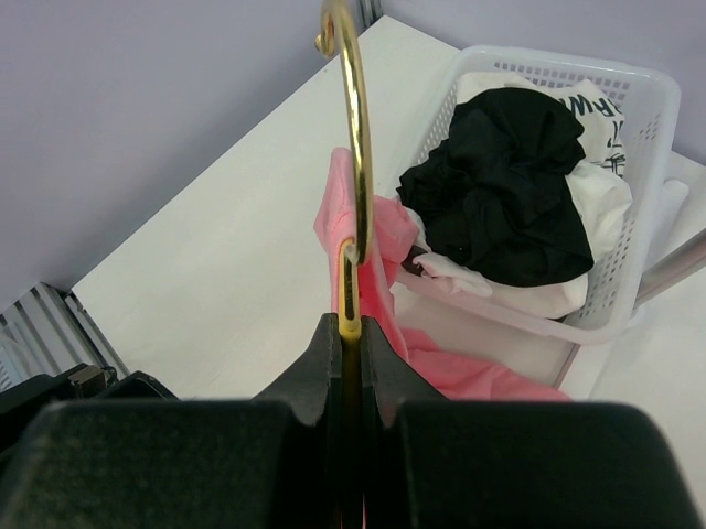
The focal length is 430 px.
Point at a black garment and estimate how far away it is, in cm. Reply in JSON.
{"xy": [489, 193], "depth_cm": 39.5}
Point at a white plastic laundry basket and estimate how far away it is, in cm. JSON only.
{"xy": [645, 94], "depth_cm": 50.1}
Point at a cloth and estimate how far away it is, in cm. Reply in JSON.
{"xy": [459, 375], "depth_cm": 48.0}
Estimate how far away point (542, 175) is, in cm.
39.0
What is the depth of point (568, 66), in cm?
52.4
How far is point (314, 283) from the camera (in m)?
0.577
